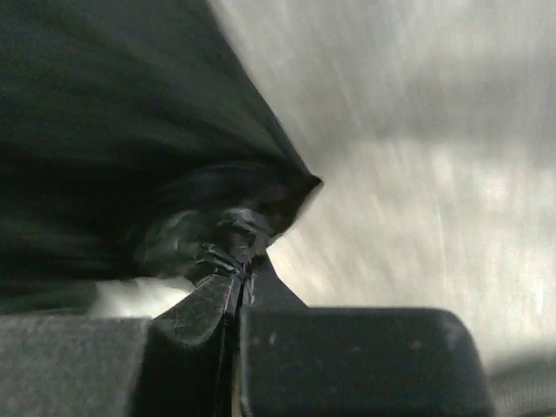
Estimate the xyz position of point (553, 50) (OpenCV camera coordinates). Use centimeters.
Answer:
(18.9, -10.8, 26.2)

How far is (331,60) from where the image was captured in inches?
12.09

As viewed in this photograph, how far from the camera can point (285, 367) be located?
31 millimetres

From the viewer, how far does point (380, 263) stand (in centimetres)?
31.9

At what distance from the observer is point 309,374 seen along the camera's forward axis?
3.0 cm

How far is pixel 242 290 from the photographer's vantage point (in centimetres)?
9.9

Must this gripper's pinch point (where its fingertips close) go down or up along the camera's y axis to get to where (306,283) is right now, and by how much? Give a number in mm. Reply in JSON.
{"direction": "down", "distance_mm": 50}

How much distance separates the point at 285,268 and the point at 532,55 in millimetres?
249

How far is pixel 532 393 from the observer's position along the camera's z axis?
288 millimetres

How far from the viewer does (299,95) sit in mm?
319

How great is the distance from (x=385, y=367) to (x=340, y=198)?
0.965 ft

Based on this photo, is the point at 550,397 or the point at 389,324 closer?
the point at 389,324

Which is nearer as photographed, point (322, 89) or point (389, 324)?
point (389, 324)

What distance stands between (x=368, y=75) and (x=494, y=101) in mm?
93

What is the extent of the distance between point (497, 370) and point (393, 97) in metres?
0.225

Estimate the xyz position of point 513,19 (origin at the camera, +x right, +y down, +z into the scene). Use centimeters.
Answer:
(16.5, -13.2, 26.6)

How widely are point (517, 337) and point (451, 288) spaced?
2.32 inches

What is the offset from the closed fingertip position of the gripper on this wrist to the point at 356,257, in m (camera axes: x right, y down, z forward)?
(0.078, 0.024, 0.175)

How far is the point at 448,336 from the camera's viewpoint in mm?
33

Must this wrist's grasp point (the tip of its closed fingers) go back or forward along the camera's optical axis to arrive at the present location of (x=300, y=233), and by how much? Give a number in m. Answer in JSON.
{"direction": "forward", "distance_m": 0.187}

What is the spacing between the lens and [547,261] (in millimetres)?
281

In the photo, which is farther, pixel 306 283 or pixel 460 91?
pixel 306 283

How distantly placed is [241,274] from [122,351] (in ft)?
0.255

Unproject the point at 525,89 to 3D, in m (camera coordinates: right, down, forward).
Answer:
(0.175, -0.084, 0.270)

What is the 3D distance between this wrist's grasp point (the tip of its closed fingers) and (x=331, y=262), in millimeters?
193
